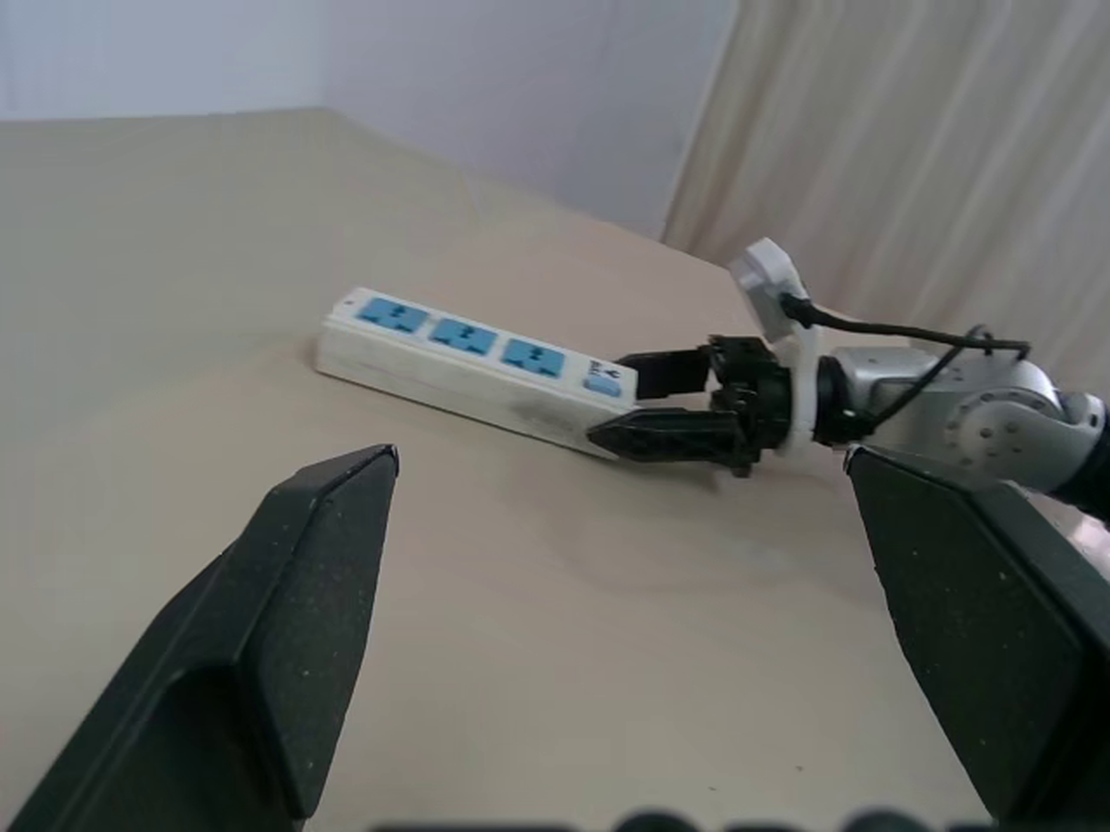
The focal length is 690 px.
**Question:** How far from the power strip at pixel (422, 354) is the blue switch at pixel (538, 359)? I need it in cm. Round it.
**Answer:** Somewhere around 6 centimetres.

